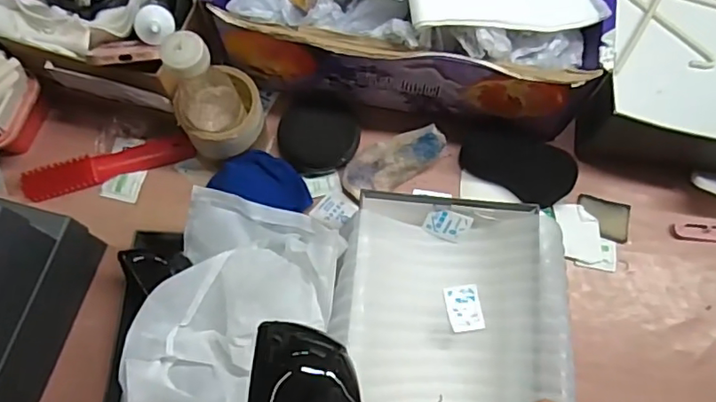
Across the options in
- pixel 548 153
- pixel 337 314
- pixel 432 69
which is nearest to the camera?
pixel 337 314

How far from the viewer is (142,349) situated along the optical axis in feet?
1.606

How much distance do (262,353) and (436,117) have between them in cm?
38.7

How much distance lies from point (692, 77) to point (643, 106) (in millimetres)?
72

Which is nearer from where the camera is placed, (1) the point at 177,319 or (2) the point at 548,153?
(1) the point at 177,319

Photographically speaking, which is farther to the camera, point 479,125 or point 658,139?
point 479,125

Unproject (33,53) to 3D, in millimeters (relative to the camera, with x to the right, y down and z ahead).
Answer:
(-341, -154, 602)

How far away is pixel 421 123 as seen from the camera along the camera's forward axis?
0.659 meters

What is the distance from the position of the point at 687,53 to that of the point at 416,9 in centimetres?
39.6

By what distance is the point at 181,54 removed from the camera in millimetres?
500

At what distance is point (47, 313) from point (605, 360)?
568 millimetres

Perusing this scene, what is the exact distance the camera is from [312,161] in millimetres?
645

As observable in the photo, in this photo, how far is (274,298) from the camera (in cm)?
51.5

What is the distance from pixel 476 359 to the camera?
0.572 metres

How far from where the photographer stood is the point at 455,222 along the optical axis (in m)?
0.572

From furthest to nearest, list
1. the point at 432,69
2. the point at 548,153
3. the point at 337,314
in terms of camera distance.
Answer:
the point at 548,153, the point at 432,69, the point at 337,314

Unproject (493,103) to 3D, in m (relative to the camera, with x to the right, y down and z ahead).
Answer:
(0.146, -0.105, 0.606)

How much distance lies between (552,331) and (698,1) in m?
0.502

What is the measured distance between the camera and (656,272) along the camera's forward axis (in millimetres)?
611

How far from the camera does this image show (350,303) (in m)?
0.516

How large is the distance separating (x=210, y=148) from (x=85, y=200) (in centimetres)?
15.8

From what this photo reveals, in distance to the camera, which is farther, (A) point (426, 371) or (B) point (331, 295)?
(A) point (426, 371)

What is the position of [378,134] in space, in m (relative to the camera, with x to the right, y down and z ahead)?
(0.025, -0.079, 0.672)
